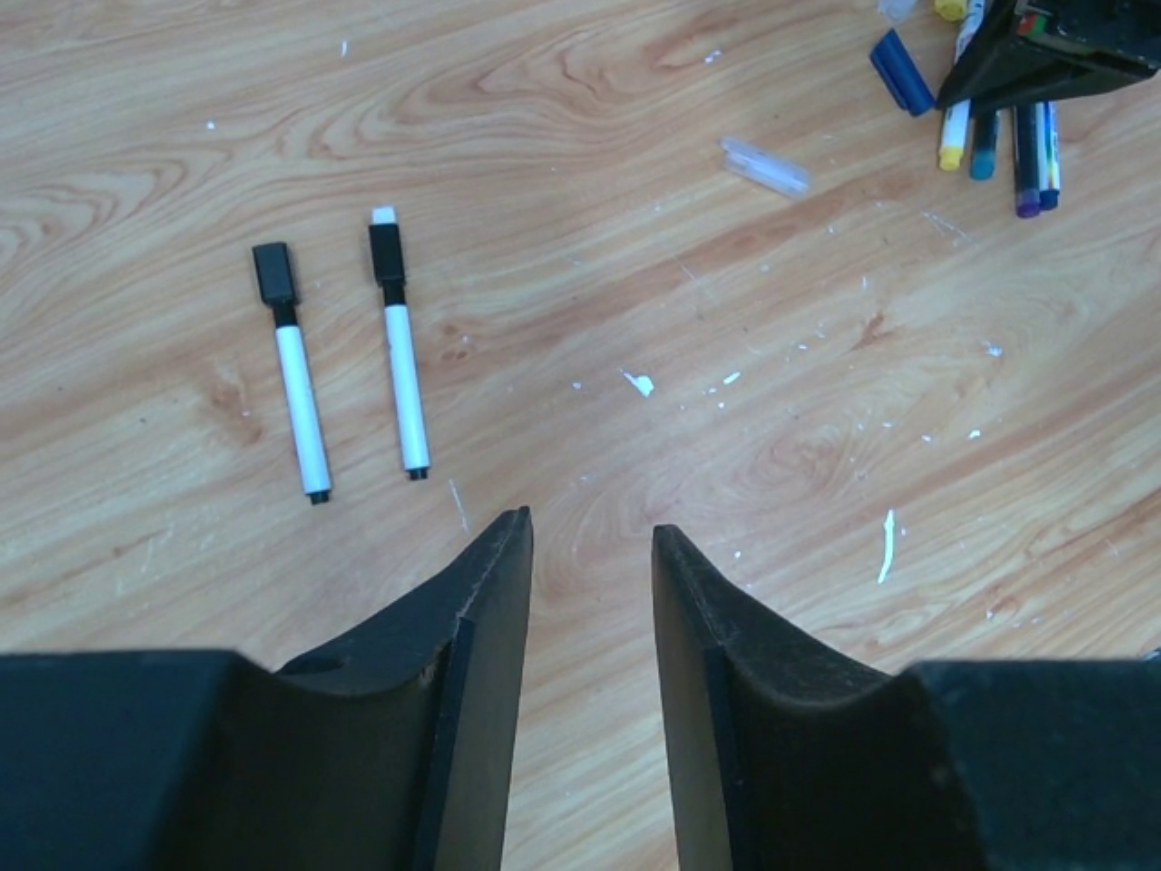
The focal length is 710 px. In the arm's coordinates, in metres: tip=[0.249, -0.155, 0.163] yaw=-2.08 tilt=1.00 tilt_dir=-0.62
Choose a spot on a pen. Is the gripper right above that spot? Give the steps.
Pen: at (273, 258)
Spot straight below the gripper: (531, 528)
Error right in the picture ≈ -0.106 m
Error up in the picture ≈ 0.102 m
Picture right, in the arm's axes = (cos(yaw), sin(yaw)) = (cos(-2.08), sin(-2.08)) = (-0.487, -0.873)
Picture up, in the arm's axes = (-sin(yaw), cos(yaw)) = (0.873, -0.487)
Move = error right * picture right + error up * picture up = -0.106 * (-0.487, -0.873) + 0.102 * (0.873, -0.487) = (0.141, 0.043) m
New position = tip + move = (0.249, -0.155) + (0.141, 0.043) = (0.390, -0.112) m
Length of the move = sqrt(0.141^2 + 0.043^2) = 0.147 m
Lined up (within 0.02 m)? 0.147 >= 0.02, so no
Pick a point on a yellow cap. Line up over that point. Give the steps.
Yellow cap: at (949, 155)
Spot straight below the gripper: (531, 528)
Error right in the picture ≈ 0.196 m
Error up in the picture ≈ 0.184 m
Picture right, in the arm's axes = (cos(yaw), sin(yaw)) = (cos(-2.08), sin(-2.08)) = (-0.487, -0.873)
Picture up, in the arm's axes = (-sin(yaw), cos(yaw)) = (0.873, -0.487)
Move = error right * picture right + error up * picture up = 0.196 * (-0.487, -0.873) + 0.184 * (0.873, -0.487) = (0.065, -0.261) m
New position = tip + move = (0.249, -0.155) + (0.065, -0.261) = (0.314, -0.416) m
Length of the move = sqrt(0.065^2 + (-0.261)^2) = 0.269 m
Lined up to begin with (within 0.02 m)? 0.269 >= 0.02, so no
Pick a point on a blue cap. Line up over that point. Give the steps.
Blue cap: at (893, 62)
Spot straight below the gripper: (531, 528)
Error right in the picture ≈ 0.164 m
Error up in the picture ≈ 0.225 m
Picture right, in the arm's axes = (cos(yaw), sin(yaw)) = (cos(-2.08), sin(-2.08)) = (-0.487, -0.873)
Picture up, in the arm's axes = (-sin(yaw), cos(yaw)) = (0.873, -0.487)
Move = error right * picture right + error up * picture up = 0.164 * (-0.487, -0.873) + 0.225 * (0.873, -0.487) = (0.117, -0.253) m
New position = tip + move = (0.249, -0.155) + (0.117, -0.253) = (0.366, -0.408) m
Length of the move = sqrt(0.117^2 + (-0.253)^2) = 0.279 m
Lined up to begin with (within 0.02 m)? 0.279 >= 0.02, so no
